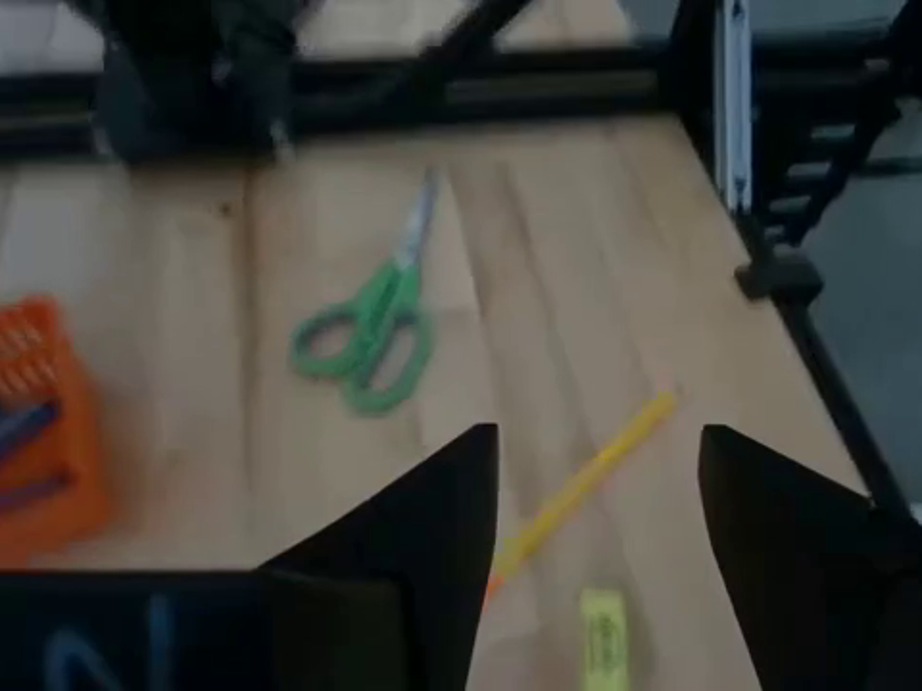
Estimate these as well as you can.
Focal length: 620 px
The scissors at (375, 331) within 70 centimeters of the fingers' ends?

Yes.

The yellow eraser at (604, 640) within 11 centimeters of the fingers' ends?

No.

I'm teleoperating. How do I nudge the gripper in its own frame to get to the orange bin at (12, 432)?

Left by 28.4 centimeters / down by 8.9 centimeters / forward by 18.0 centimeters.

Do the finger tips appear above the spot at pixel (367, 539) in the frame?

Yes.

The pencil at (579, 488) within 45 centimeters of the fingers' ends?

Yes.

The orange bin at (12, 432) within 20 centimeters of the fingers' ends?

No.

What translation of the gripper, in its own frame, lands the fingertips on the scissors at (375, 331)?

Left by 11.6 centimeters / down by 5.9 centimeters / forward by 25.3 centimeters.

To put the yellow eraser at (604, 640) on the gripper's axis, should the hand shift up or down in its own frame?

Down.

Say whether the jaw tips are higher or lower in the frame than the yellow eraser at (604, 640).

Higher.

